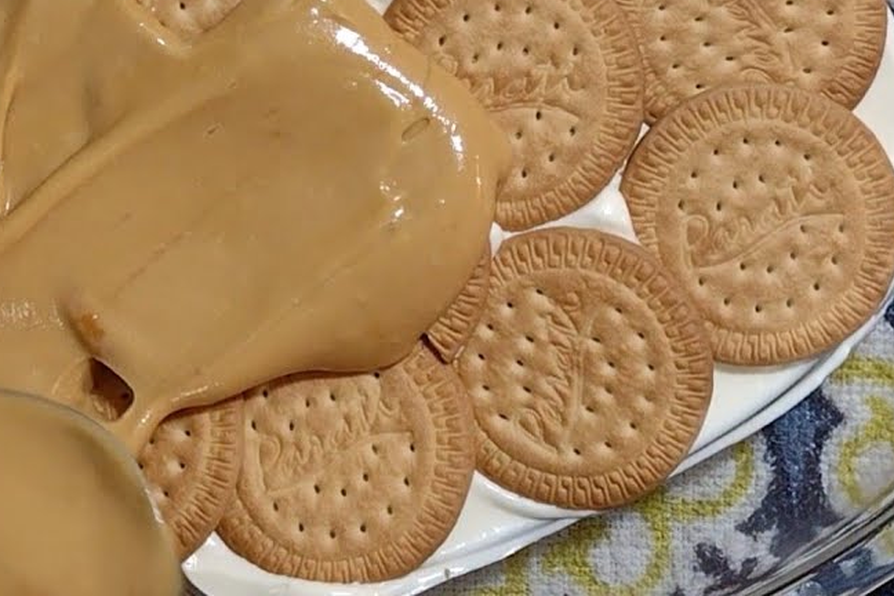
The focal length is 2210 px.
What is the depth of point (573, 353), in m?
0.514
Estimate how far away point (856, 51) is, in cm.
52.0
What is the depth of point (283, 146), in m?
0.492
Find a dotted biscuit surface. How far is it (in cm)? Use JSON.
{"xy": [769, 217], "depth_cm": 51.7}
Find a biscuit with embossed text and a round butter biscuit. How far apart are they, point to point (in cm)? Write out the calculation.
Biscuit with embossed text: at (534, 68), depth ≈ 51.1 cm
Round butter biscuit: at (585, 369), depth ≈ 51.4 cm
Difference across the image ≈ 7.1 cm
Depth difference = 51.4 - 51.1 = 0.3 cm
Distance = √(difference across the image² + depth difference²) = √(7.1² + 0.3²) = 7.1 cm
